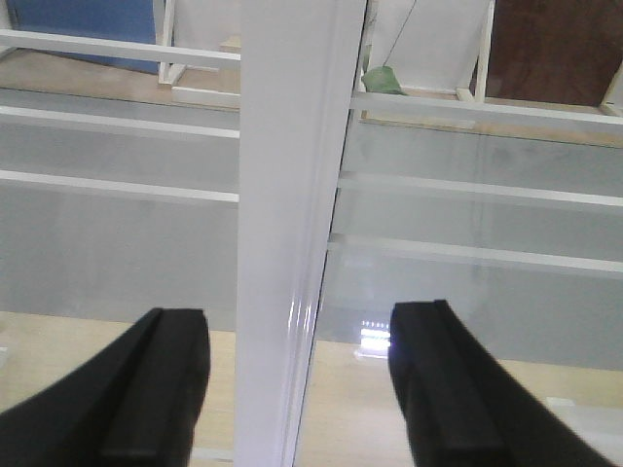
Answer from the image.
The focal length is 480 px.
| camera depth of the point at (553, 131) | 37.3cm |
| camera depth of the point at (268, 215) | 39.2cm |
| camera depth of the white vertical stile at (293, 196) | 37.9cm |
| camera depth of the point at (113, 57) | 36.6cm |
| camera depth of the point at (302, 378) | 52.6cm |
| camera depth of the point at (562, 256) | 43.5cm |
